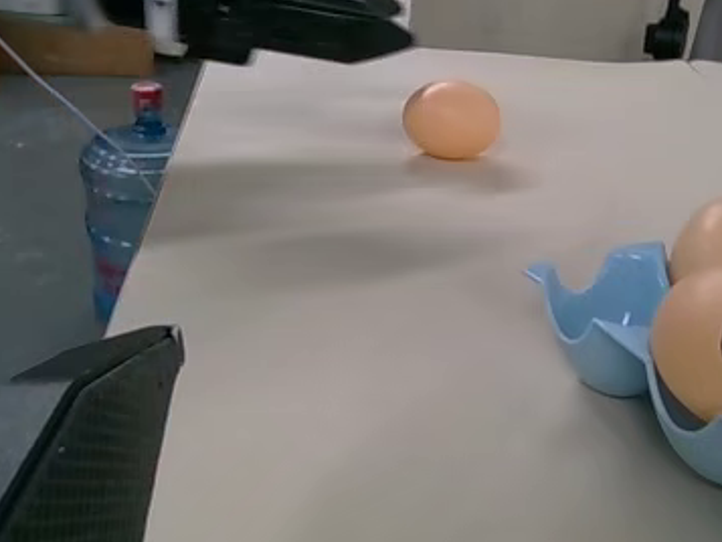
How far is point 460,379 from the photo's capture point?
254mm

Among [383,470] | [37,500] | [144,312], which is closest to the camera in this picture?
[37,500]

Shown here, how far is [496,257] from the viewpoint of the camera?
1.085 feet

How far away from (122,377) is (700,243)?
215mm

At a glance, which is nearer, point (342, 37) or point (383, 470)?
point (383, 470)

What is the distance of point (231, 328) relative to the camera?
0.274 metres

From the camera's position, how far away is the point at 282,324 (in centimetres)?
27.7

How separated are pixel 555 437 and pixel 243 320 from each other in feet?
0.371

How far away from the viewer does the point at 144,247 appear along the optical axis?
31.9cm

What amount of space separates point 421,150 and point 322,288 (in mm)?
148

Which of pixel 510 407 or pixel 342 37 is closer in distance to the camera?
pixel 510 407

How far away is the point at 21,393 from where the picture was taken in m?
0.075

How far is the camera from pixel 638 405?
24.5cm

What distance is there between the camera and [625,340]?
0.221 m

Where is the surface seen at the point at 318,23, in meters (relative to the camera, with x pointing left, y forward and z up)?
(0.017, 0.335, 0.103)

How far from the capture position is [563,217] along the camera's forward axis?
1.246 ft

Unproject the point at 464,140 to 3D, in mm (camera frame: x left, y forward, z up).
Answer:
(-53, 410, 67)

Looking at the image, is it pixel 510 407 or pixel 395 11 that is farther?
pixel 395 11

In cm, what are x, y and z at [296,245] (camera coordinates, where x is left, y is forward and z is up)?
(2.6, 33.0, 1.0)

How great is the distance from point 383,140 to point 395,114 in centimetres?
5.0

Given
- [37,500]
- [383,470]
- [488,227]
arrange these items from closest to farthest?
[37,500] → [383,470] → [488,227]

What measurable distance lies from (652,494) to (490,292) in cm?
11.2

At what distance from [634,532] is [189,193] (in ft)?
0.809
